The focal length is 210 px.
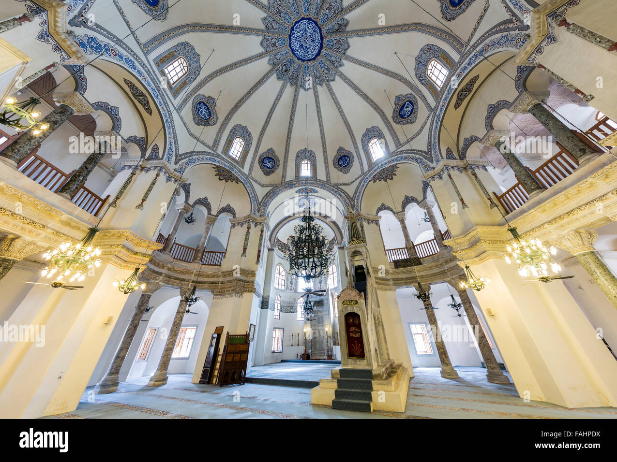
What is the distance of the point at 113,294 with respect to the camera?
548cm

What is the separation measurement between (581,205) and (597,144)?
1.29 m

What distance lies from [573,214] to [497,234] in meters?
1.50

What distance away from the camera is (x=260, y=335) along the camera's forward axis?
1146 centimetres

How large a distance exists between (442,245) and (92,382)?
1454 centimetres

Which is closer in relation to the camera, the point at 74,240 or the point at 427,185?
the point at 74,240

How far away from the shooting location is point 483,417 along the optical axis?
11.4ft

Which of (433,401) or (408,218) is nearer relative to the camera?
(433,401)

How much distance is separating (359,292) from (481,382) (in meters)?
5.44

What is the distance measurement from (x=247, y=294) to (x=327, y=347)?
31.9ft

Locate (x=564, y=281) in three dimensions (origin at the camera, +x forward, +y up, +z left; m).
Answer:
(7.57, -1.85, -9.45)

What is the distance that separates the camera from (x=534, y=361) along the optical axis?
483 centimetres

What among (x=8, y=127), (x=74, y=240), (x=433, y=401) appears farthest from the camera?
(x=8, y=127)

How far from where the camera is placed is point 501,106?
6652 mm

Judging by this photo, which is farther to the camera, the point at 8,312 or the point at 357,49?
the point at 357,49

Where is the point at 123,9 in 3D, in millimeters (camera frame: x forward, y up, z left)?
(6009, 6434, 5369)

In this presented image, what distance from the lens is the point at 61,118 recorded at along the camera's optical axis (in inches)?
223

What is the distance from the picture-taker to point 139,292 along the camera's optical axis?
29.6ft

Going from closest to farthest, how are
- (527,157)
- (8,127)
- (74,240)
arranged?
(74,240) → (8,127) → (527,157)

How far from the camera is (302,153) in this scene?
12387 mm

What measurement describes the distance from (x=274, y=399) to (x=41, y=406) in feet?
15.2

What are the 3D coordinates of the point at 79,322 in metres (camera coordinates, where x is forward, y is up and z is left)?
(4.76, -2.10, 5.26)

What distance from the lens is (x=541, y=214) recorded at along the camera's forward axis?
17.6 feet
